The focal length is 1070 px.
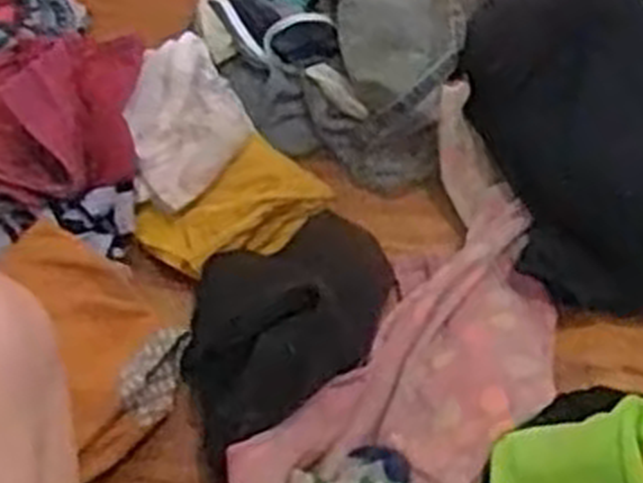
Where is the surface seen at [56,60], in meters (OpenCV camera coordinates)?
(-0.248, -0.170, 1.020)

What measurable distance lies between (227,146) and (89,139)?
0.133m

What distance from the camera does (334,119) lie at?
3.442ft

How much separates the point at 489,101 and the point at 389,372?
11.48 inches

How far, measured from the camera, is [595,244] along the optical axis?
0.999 m

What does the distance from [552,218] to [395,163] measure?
165 millimetres

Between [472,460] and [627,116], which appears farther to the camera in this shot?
[627,116]

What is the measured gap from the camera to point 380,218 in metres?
1.038

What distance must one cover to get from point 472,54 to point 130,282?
1.280 ft

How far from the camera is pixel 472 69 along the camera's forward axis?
103.4 centimetres

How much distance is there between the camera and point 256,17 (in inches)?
46.01

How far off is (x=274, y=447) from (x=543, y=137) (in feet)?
1.314

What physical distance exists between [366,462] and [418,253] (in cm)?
25.2

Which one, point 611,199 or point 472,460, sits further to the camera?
point 611,199

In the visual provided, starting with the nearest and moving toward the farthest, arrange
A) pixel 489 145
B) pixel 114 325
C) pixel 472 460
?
pixel 472 460 → pixel 114 325 → pixel 489 145

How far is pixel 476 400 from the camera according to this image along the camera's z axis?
83.9cm

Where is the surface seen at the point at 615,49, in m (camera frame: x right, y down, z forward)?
(0.285, -0.186, 1.017)

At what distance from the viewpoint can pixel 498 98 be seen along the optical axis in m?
1.027

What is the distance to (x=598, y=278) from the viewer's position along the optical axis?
39.15 inches

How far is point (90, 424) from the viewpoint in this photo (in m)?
0.864

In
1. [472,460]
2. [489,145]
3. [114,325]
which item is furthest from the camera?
[489,145]

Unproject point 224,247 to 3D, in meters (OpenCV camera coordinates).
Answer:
(-0.087, 0.005, 0.975)
